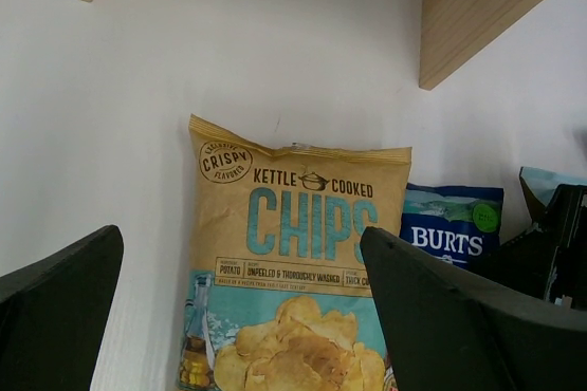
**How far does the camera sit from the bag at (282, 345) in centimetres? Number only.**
30.4

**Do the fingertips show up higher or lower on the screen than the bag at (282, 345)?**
higher

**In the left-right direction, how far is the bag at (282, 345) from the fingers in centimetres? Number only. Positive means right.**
+2.6

